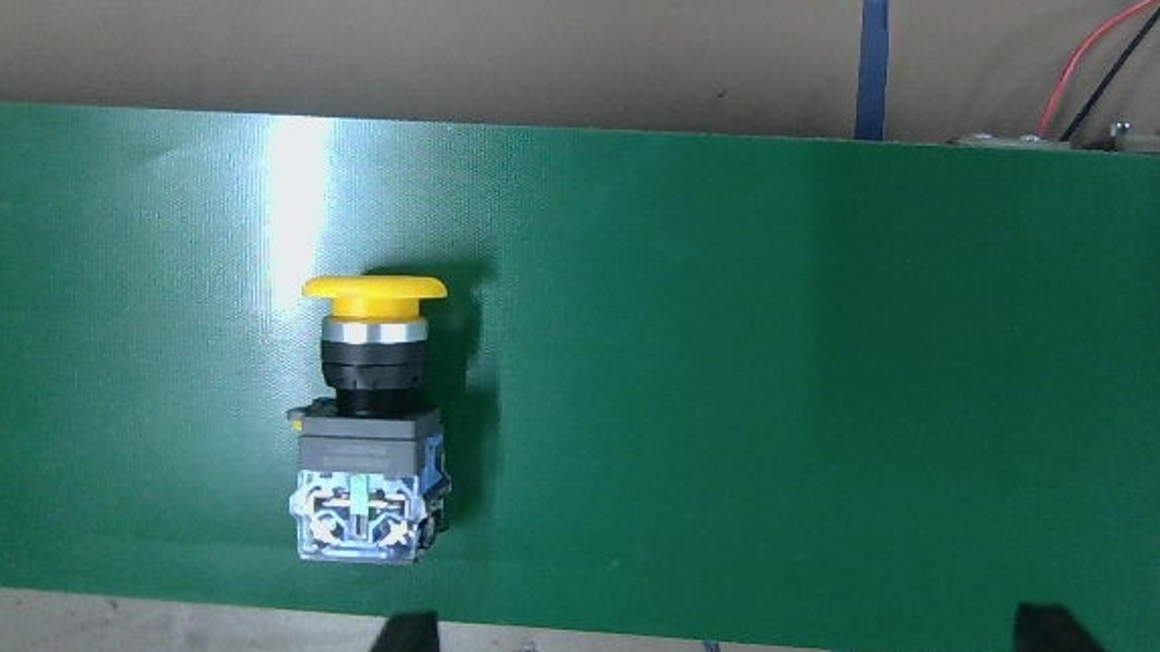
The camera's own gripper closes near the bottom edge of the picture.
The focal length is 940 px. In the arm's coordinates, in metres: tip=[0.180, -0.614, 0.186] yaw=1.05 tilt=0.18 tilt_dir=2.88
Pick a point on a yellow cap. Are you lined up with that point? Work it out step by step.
Yellow cap: at (361, 296)
Going straight down, the gripper lands at: (712, 509)
Offset right in the picture ~ -0.099 m
Offset up in the picture ~ 0.064 m
Picture right, in the arm's axes = (cos(yaw), sin(yaw)) = (cos(1.05), sin(1.05)) = (0.498, 0.867)
Picture up, in the arm's axes = (-sin(yaw), cos(yaw)) = (-0.867, 0.498)
Move = offset right * picture right + offset up * picture up = -0.099 * (0.498, 0.867) + 0.064 * (-0.867, 0.498) = (-0.105, -0.054) m
Goal = tip + move = (0.180, -0.614) + (-0.105, -0.054) = (0.075, -0.668) m
Length of the move = sqrt((-0.105)**2 + (-0.054)**2) = 0.118 m
Lined up (within 0.02 m)? 0.118 >= 0.02, so no
